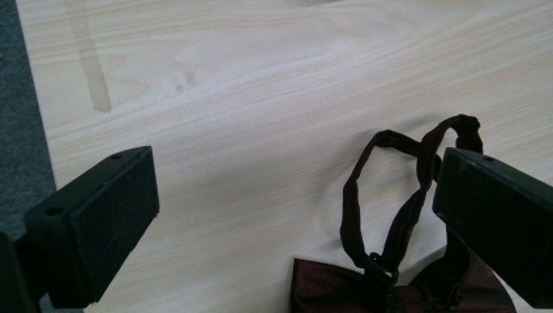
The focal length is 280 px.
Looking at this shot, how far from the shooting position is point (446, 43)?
0.197m

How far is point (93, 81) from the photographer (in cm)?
16.2

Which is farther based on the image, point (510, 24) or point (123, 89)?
point (510, 24)

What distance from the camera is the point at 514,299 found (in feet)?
0.564

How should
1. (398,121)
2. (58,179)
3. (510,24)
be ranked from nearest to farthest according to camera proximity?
(58,179), (398,121), (510,24)

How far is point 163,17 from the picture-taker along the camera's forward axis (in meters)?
0.174

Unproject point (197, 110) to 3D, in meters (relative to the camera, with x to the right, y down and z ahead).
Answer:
(-0.047, -0.027, 0.167)

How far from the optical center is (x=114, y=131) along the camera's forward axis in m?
0.159

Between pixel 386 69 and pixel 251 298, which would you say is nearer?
pixel 251 298

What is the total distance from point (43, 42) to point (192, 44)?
0.084 meters

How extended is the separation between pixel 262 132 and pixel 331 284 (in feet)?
0.310

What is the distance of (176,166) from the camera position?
0.524 feet

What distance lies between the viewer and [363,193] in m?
0.170

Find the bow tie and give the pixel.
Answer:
[339, 294]

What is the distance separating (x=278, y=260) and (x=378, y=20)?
0.558 ft

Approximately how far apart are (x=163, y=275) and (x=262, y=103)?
4.36 inches

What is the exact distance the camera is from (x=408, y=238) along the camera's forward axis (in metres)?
0.163

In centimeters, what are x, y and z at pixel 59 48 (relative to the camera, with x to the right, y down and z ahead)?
(-12.7, -6.3, 16.3)
